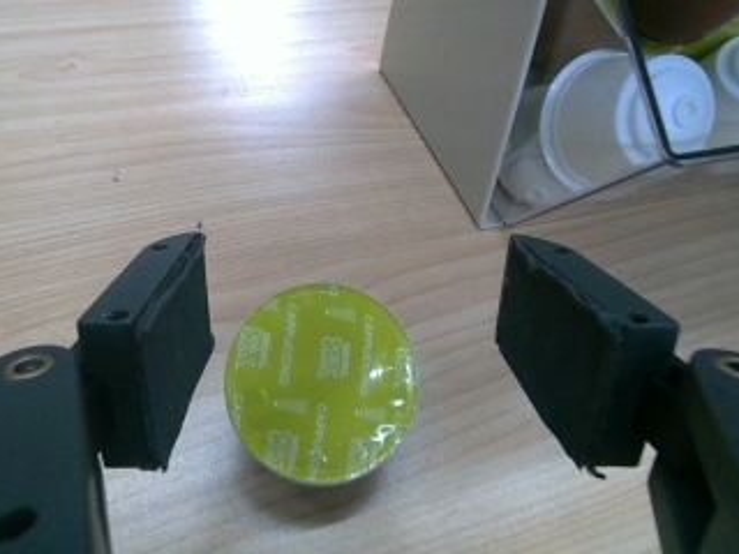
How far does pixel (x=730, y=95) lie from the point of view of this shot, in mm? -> 199 mm, roughly.
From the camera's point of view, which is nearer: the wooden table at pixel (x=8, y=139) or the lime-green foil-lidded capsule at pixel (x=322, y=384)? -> The lime-green foil-lidded capsule is nearer.
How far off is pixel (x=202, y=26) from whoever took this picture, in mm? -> 288 mm from the camera.
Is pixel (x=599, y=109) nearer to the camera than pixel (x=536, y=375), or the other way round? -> Pixel (x=536, y=375), I think.
